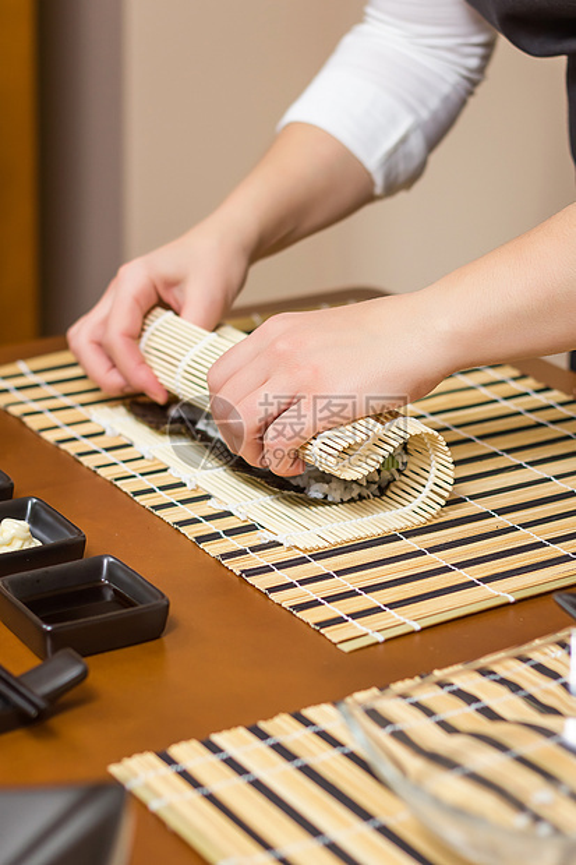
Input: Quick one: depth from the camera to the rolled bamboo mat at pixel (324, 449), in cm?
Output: approximately 107.1 cm
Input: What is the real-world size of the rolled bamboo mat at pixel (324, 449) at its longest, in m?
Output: approximately 0.230 m
